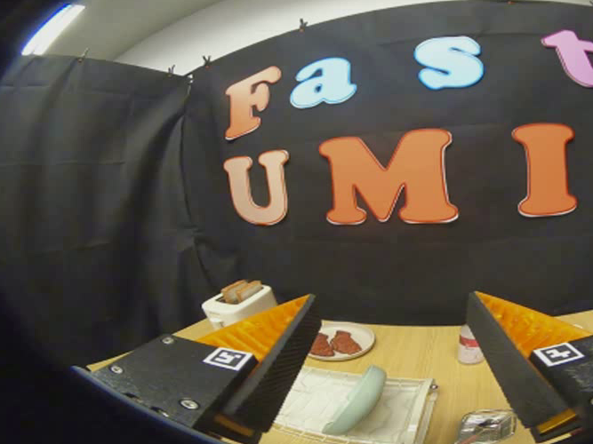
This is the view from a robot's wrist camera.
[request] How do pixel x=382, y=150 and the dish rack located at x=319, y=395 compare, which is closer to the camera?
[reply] The dish rack located at x=319, y=395
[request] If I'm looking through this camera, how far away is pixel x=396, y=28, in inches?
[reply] About 20.3 in
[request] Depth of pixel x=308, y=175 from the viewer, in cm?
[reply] About 75.5 cm
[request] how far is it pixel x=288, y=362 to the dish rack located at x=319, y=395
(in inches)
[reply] About 20.1 in
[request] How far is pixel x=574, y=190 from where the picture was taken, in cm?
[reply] About 31.5 cm
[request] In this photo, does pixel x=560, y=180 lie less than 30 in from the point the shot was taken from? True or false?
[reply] True
